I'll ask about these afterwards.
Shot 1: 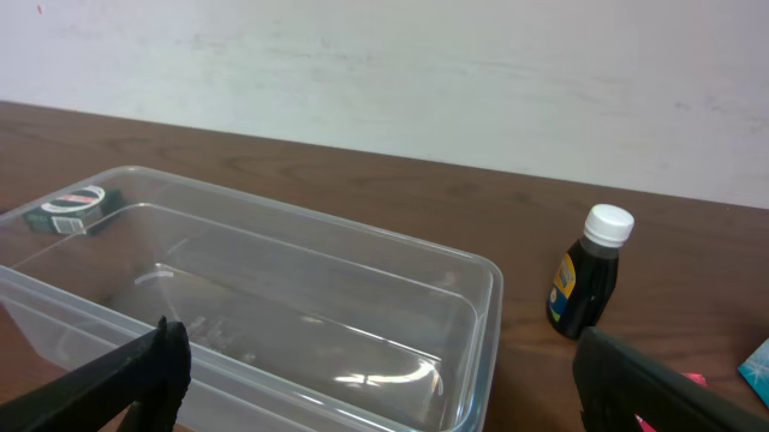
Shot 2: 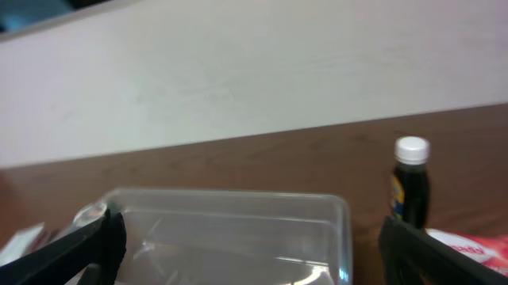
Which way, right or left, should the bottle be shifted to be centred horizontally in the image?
left
